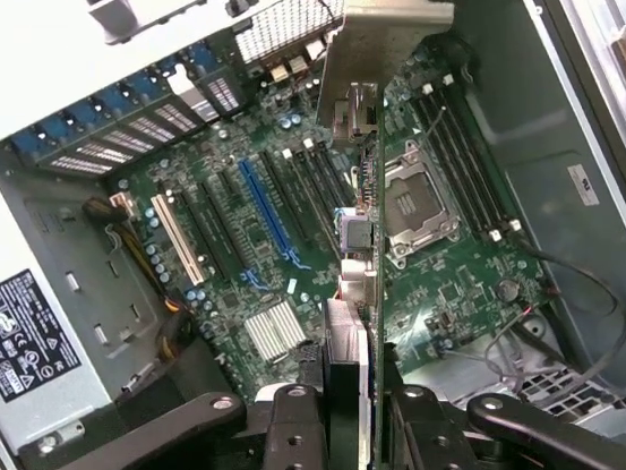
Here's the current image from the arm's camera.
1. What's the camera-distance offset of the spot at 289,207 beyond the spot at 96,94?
11.9 centimetres.
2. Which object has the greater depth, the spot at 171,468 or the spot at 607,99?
The spot at 607,99.
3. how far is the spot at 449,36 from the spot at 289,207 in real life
20.2 centimetres.
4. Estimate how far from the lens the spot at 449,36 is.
37.7 centimetres.
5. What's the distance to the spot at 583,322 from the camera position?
39.3 centimetres.
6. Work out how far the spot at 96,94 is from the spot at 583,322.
42.8 centimetres.
